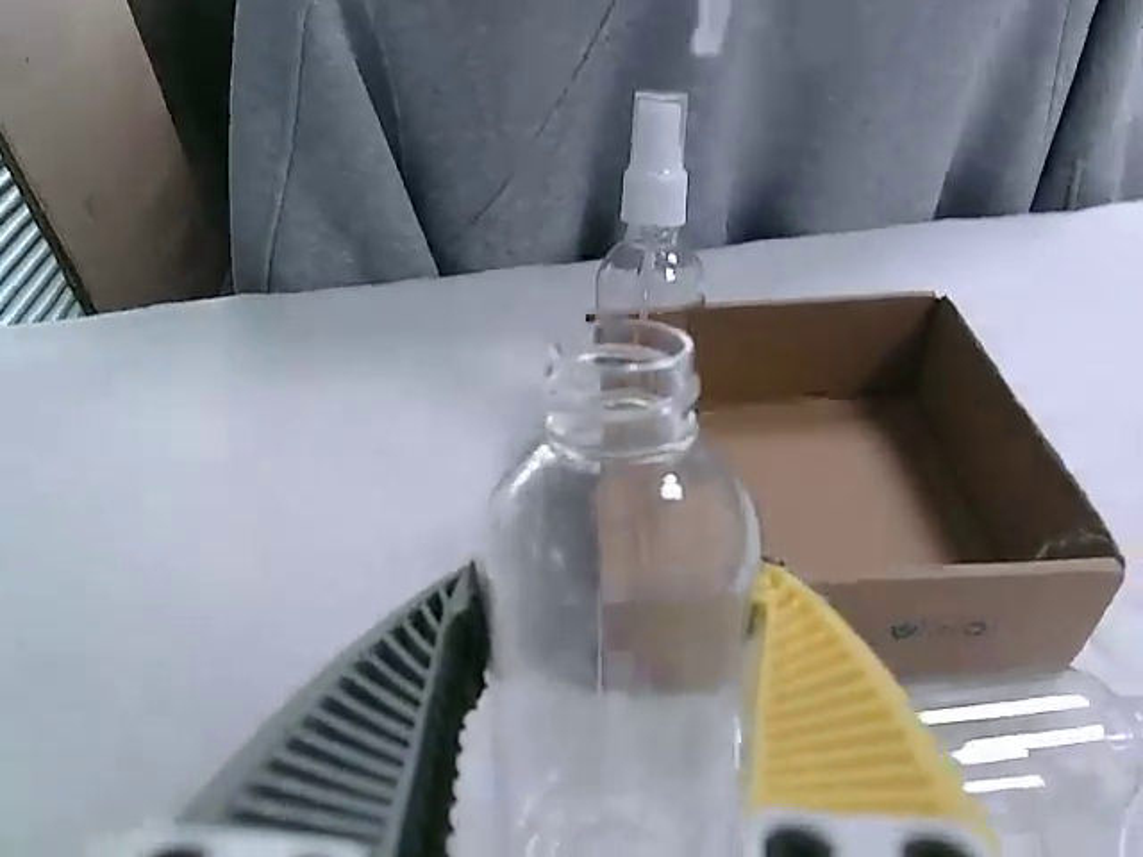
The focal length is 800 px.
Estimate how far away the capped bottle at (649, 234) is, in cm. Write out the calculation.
Real size ≈ 8.6 cm
Edges: (649, 91), (649, 313)
Size in pixels = 313 - 91 = 222 px
Distance = focal length × real size / size in pixels = 800 × 8.6 / 222 = 31.0 cm
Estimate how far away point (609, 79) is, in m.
0.50
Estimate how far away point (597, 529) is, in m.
0.12
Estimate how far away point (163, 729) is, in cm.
30.5
